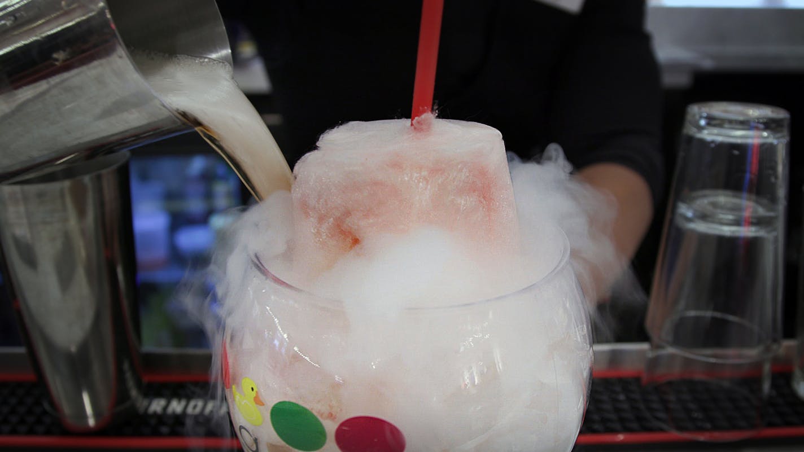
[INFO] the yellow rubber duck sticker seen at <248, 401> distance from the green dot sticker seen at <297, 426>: 3.1 cm
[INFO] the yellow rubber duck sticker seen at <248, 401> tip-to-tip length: 2.3 cm
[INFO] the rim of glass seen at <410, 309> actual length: 14.8 cm
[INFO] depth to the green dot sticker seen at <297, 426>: 46.0 cm
